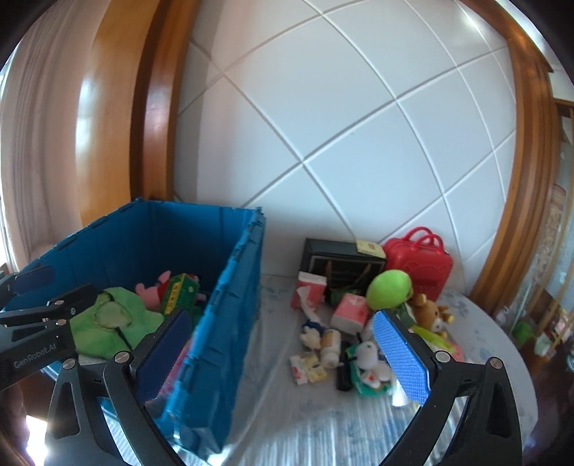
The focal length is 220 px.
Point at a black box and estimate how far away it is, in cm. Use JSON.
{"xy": [341, 265], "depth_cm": 68.9}
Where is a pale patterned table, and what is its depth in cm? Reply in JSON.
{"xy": [323, 423], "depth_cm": 34.9}
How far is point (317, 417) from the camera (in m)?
0.36
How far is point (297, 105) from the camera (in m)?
0.60
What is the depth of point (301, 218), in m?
0.77
